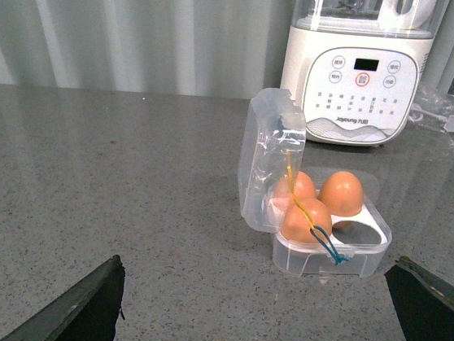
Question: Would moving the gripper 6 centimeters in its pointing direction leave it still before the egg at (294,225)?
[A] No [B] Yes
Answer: B

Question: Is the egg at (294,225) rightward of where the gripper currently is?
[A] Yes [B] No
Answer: A

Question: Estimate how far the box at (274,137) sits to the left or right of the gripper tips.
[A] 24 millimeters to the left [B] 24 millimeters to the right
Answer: B

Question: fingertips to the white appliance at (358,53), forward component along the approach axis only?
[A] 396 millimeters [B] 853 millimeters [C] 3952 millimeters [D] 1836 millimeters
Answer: A

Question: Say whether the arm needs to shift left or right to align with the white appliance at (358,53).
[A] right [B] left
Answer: A

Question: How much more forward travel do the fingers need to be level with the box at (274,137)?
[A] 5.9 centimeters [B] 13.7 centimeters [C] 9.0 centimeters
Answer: B

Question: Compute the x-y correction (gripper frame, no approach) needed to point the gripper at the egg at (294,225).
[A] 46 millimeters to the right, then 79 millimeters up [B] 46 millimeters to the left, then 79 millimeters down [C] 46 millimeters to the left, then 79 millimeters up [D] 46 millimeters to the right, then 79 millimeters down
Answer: D

